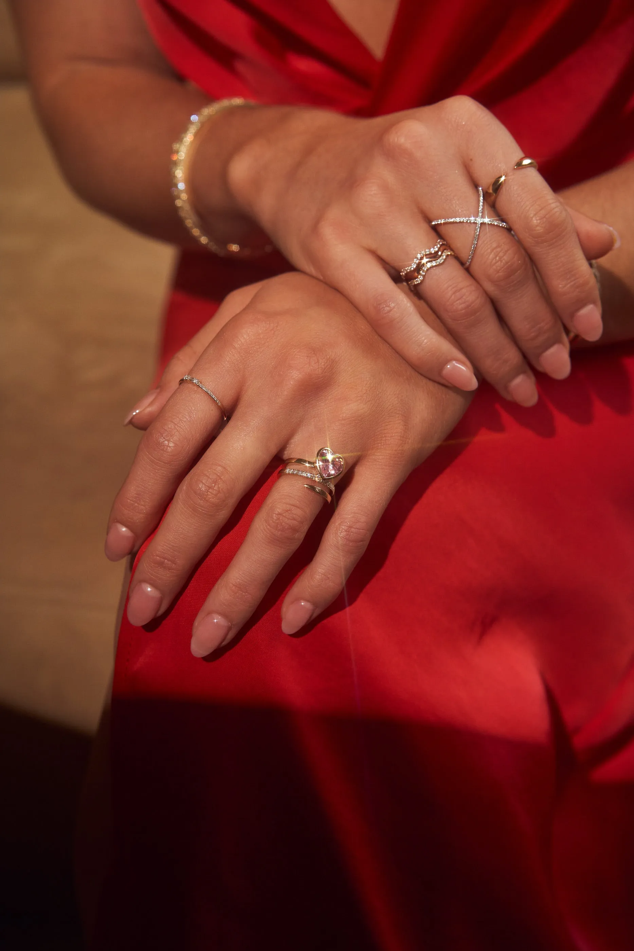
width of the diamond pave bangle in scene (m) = 0.05
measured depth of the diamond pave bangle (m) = 0.32
